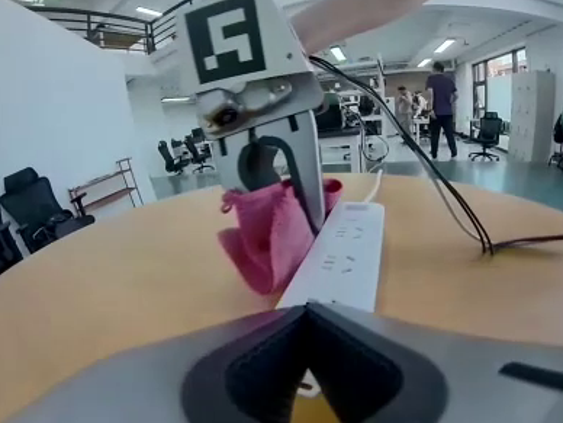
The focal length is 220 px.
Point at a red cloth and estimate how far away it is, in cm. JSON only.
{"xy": [263, 265], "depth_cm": 15.3}
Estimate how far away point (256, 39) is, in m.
0.140
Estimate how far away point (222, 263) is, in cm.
22.8
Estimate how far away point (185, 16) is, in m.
0.131
